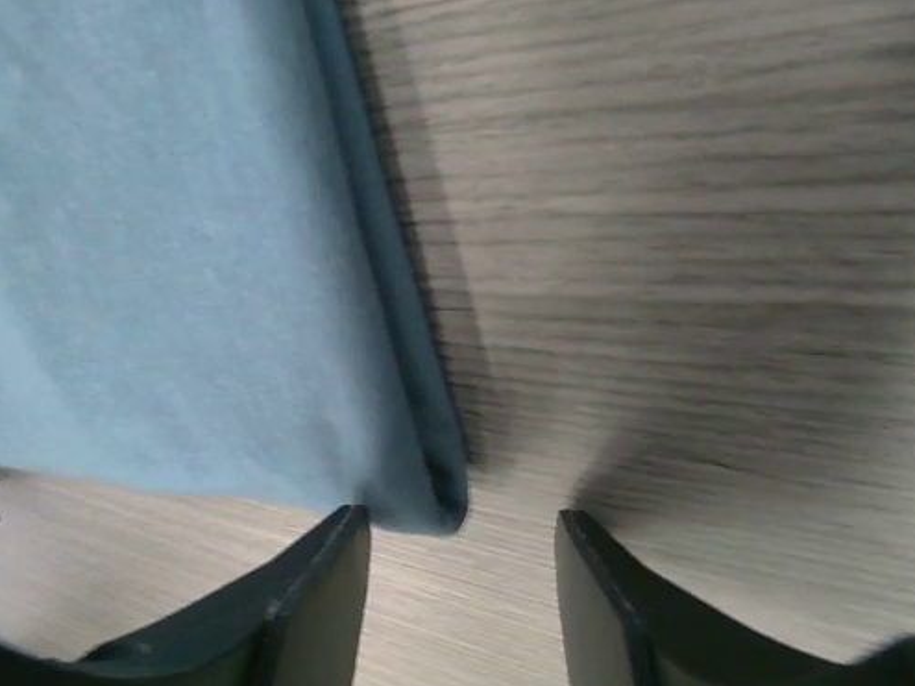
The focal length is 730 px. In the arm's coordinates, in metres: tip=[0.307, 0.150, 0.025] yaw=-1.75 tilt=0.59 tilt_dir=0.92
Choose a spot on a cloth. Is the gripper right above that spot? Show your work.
Cloth: at (146, 287)
Going straight down, the gripper lands at: (488, 489)
Offset right in the picture ≈ -0.083 m
Offset up in the picture ≈ 0.033 m
Picture right, in the arm's axes = (cos(yaw), sin(yaw)) = (cos(-1.75), sin(-1.75)) = (-0.178, -0.984)
Picture up, in the arm's axes = (-sin(yaw), cos(yaw)) = (0.984, -0.178)
Move = offset right · picture right + offset up · picture up = -0.083 · (-0.178, -0.984) + 0.033 · (0.984, -0.178) = (0.047, 0.076) m
Goal = tip + move = (0.307, 0.150) + (0.047, 0.076) = (0.354, 0.226) m
Distance to move = √(0.047² + 0.076²) = 0.089 m
Lined up (within 0.02 m)? 0.089 ≥ 0.02, so no
